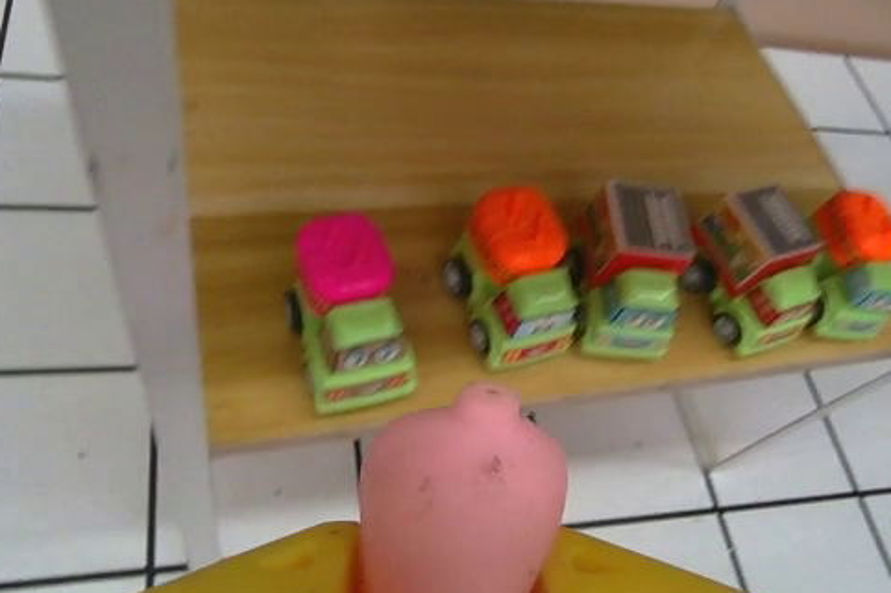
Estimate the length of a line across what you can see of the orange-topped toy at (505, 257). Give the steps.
Actual size ≈ 5.4 cm
Endpoints: (489, 192), (531, 361)
Size in the image = √((531 − 489)² + (361 − 192)²) = 174 px
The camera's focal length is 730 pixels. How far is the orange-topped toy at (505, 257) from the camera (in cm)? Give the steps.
Depth = focal length × actual size / size in the image = 730 × 5.4 / 174 = 22.7 cm
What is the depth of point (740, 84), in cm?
34.5
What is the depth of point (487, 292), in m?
0.23
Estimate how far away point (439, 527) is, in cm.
7.5
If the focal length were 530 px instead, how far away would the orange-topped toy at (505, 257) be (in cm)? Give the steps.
Depth = focal length × actual size / size in the image = 530 × 5.4 / 174 = 16.4 cm
